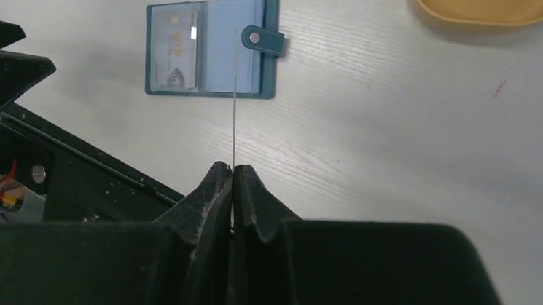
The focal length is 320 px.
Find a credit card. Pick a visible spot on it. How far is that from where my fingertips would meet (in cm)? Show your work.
Where the fingertips would meet: at (232, 167), depth ≈ 14.9 cm
Credit card: at (175, 17), depth ≈ 34.9 cm
Ahead = object depth − fingertip depth = 34.9 − 14.9 = 20.0 cm
Right of the fingertips ≈ -6.7 cm
Down from the fingertips ≈ -14.3 cm
Total distance = √(ahead² + right² + down²) = √(20.0² + (-6.7)² + (-14.3)²) = 25.5 cm
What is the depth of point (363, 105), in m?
0.287
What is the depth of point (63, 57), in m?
0.439
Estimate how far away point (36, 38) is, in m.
0.458
